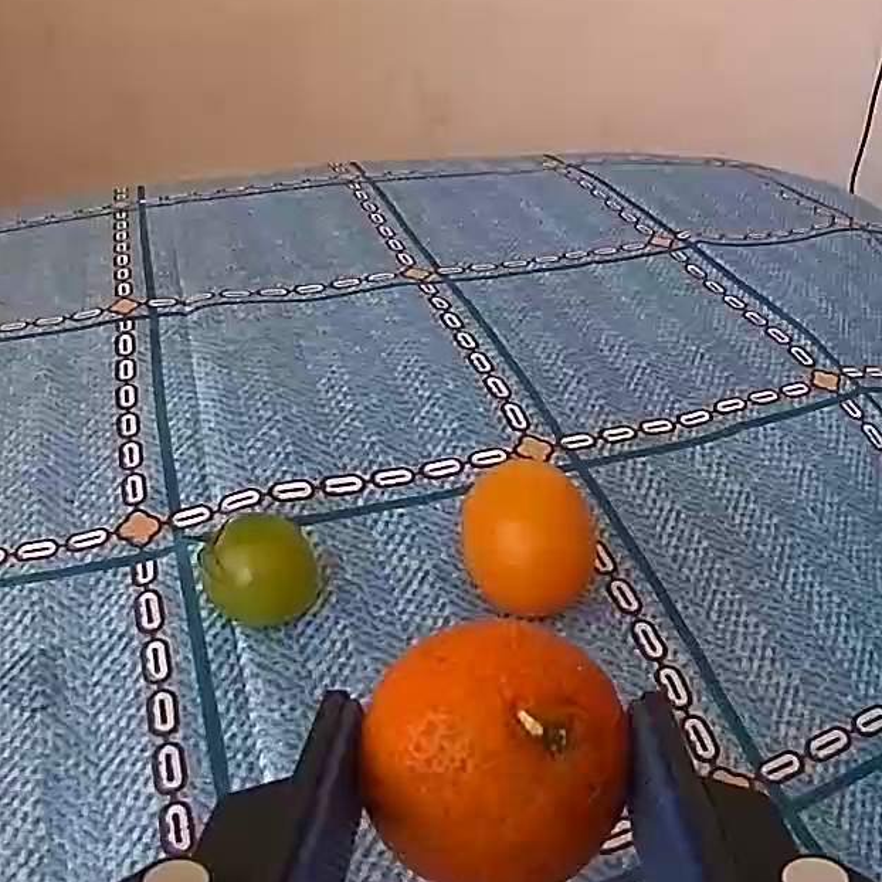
If a laser dot intended for the small round fruit at 525,521 fell on the green fruit at 257,565, would the dot be off to the right or left of where it should be?
Answer: Left.
If the photo were cut vertically halfway between the green fruit at 257,565 and the small round fruit at 525,521, would the small round fruit at 525,521 be on the left or right piece?
Answer: Right.
